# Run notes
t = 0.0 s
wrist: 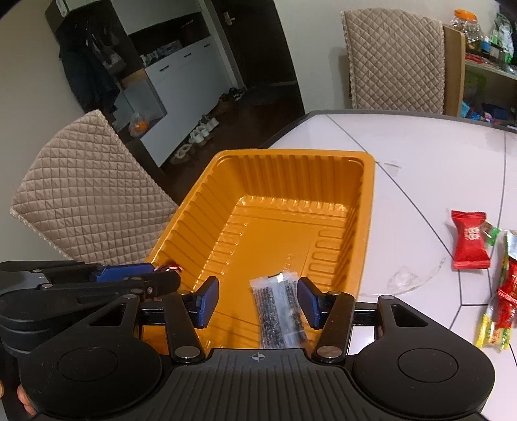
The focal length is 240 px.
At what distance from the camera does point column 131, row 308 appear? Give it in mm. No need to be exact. 76
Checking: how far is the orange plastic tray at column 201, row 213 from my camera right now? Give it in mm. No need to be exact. 305
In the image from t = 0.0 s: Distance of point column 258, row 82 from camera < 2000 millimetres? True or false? False
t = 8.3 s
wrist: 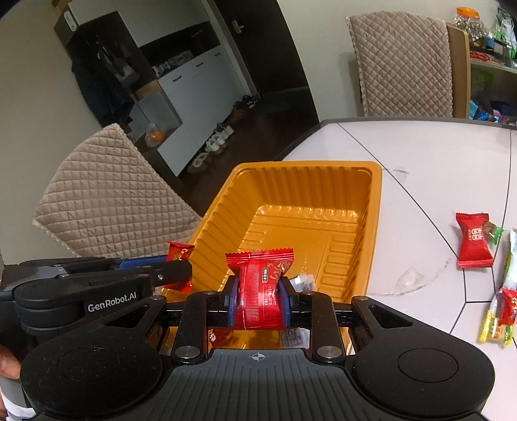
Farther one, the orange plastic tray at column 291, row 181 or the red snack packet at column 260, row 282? orange plastic tray
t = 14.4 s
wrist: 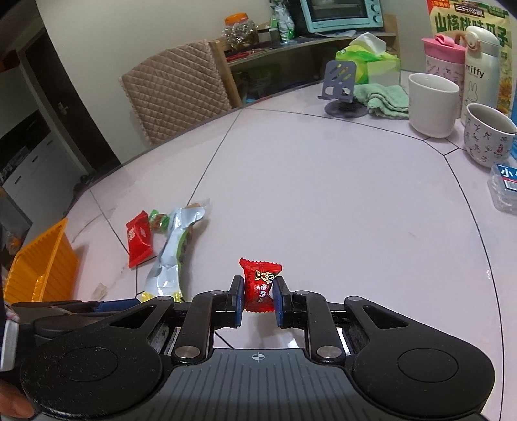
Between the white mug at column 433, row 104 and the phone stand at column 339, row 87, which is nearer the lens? white mug
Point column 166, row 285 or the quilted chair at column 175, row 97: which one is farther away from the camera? quilted chair at column 175, row 97
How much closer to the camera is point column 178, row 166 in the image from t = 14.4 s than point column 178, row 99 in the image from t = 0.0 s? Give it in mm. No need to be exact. 1583
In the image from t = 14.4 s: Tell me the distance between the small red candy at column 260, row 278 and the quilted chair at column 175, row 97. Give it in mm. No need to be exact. 1076
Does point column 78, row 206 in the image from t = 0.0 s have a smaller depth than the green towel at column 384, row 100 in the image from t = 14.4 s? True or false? False
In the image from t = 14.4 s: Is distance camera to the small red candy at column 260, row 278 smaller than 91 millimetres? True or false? False
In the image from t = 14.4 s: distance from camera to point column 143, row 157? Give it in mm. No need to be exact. 513
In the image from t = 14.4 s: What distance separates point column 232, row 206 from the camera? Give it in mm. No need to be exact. 306
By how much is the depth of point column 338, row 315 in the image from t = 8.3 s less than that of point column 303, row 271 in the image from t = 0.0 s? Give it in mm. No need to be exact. 175
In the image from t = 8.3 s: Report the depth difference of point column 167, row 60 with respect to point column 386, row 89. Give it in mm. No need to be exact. 1059
